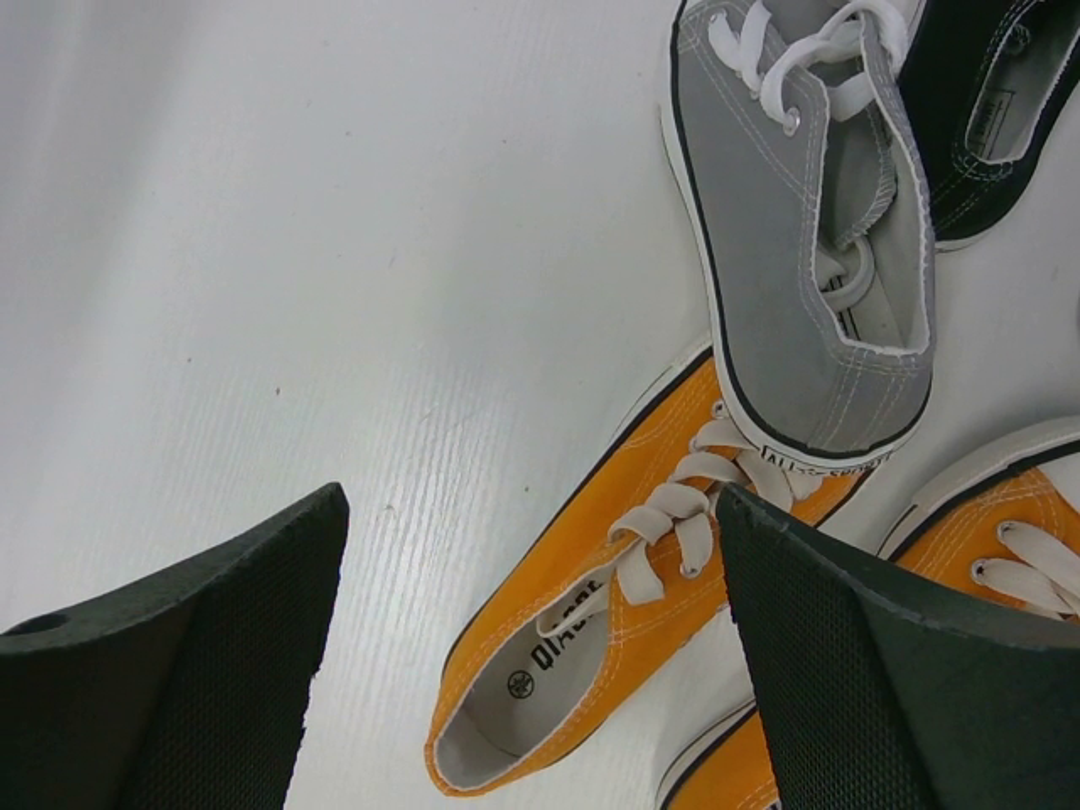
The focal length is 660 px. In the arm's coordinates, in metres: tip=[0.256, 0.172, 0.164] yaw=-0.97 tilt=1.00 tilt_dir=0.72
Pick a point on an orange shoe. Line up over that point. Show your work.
Orange shoe: at (620, 581)
Going straight down, the gripper lands at: (585, 496)
Error right in the picture ≈ 0.015 m
Error up in the picture ≈ -0.028 m
Picture right, in the arm's axes = (cos(yaw), sin(yaw)) = (cos(-0.97), sin(-0.97)) = (0.565, -0.825)
Picture up, in the arm's axes = (-sin(yaw), cos(yaw)) = (0.825, 0.565)
Move = error right × picture right + error up × picture up = 0.015 × (0.565, -0.825) + (-0.028) × (0.825, 0.565) = (-0.015, -0.028) m
Goal = tip + move = (0.256, 0.172) + (-0.015, -0.028) = (0.241, 0.144) m
Distance to move = √((-0.015)² + (-0.028)²) = 0.032 m
Lined up already (within 0.02 m)? 0.032 ≥ 0.02, so no
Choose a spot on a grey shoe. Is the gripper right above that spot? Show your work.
Grey shoe: at (804, 198)
Going straight down, the gripper lands at: (585, 496)
Error right in the picture ≈ 0.077 m
Error up in the picture ≈ 0.095 m
Picture right, in the arm's axes = (cos(yaw), sin(yaw)) = (cos(-0.97), sin(-0.97)) = (0.565, -0.825)
Picture up, in the arm's axes = (-sin(yaw), cos(yaw)) = (0.825, 0.565)
Move = error right × picture right + error up × picture up = 0.077 × (0.565, -0.825) + 0.095 × (0.825, 0.565) = (0.122, -0.010) m
Goal = tip + move = (0.256, 0.172) + (0.122, -0.010) = (0.378, 0.162) m
Distance to move = √(0.122² + (-0.010)²) = 0.122 m
Lined up (within 0.02 m)? 0.122 ≥ 0.02, so no
